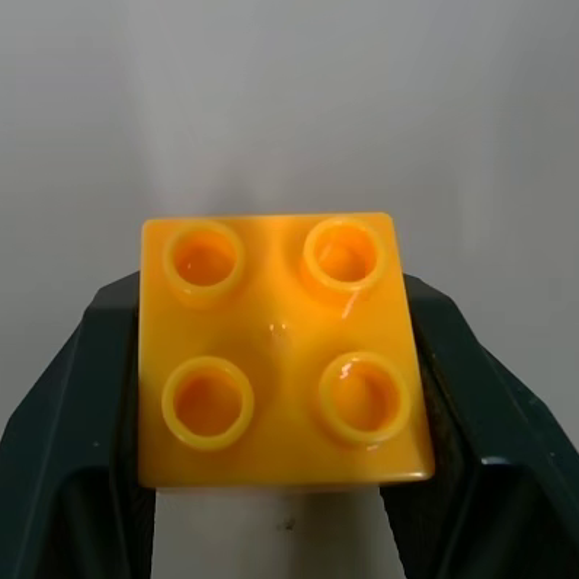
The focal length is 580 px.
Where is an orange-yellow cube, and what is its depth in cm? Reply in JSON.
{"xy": [278, 349], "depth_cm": 7.0}
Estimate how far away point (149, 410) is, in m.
0.068
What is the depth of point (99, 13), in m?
0.130
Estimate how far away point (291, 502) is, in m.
0.088
